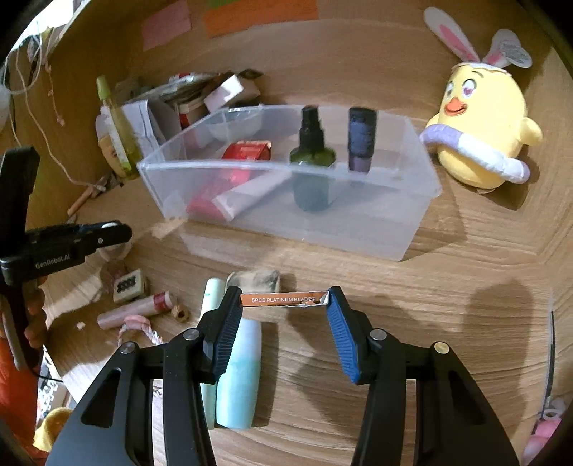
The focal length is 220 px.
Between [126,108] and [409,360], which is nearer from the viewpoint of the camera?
[409,360]

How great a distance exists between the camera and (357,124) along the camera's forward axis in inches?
6.34

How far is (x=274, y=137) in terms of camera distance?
283mm

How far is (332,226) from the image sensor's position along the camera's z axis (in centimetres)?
16.3

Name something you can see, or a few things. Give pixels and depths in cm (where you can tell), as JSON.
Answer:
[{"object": "red box", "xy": [247, 151], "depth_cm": 26.4}, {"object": "yellow plush chick", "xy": [480, 136]}, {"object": "green spray bottle", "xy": [311, 151], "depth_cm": 17.5}, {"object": "pink lipstick", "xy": [136, 308], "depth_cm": 14.3}, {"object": "thin copper-coloured blade pack", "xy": [283, 299], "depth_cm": 11.2}, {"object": "clear plastic bin", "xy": [322, 229]}]

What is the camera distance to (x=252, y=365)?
113 mm

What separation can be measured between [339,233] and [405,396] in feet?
0.433

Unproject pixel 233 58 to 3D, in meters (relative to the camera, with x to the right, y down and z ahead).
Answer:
(-0.088, -0.327, 0.298)

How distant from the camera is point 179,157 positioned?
228mm

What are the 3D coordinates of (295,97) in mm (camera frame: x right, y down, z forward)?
(24, -247, 333)

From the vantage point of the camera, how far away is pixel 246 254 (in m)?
0.189

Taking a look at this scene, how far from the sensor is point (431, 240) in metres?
0.172

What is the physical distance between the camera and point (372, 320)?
135 mm

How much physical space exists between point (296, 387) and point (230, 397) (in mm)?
40

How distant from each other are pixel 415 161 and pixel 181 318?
0.755 ft

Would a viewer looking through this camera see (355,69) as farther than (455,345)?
Yes

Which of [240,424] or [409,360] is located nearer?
[409,360]

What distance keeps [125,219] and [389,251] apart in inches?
12.68
